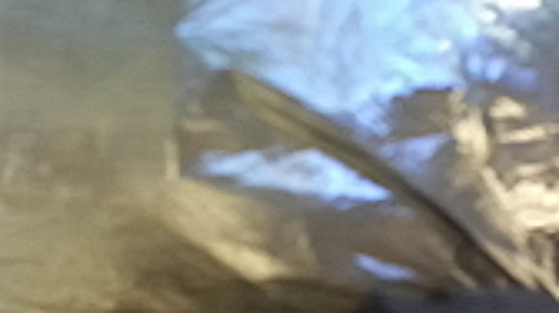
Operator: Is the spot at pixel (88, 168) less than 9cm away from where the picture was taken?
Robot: no
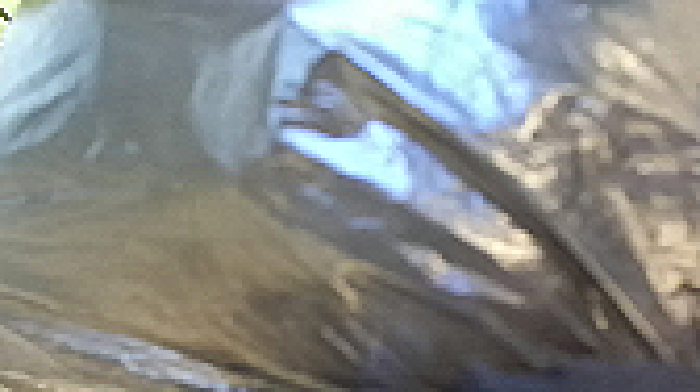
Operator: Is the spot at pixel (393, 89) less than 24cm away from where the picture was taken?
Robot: yes
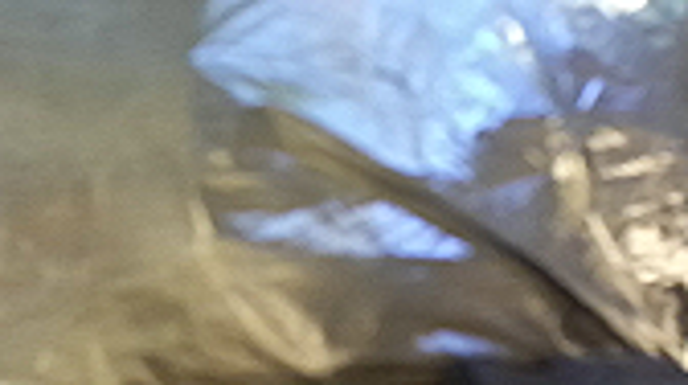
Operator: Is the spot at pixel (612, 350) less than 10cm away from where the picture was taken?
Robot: no
